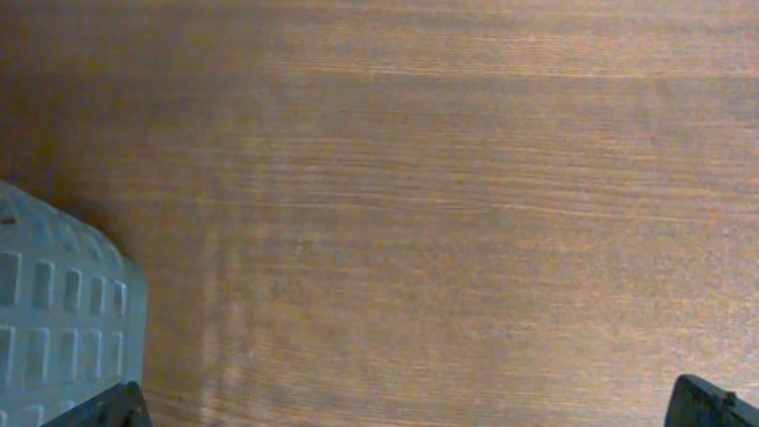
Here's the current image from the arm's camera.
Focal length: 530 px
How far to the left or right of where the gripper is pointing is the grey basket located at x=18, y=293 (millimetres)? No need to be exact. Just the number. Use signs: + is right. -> -184
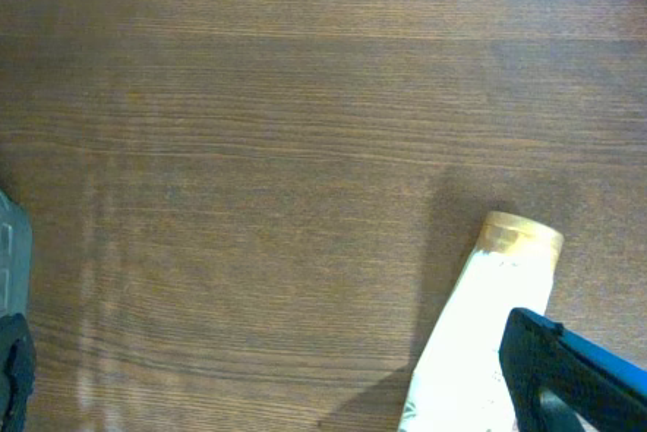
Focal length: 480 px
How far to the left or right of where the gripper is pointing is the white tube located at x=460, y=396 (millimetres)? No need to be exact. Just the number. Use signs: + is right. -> 120
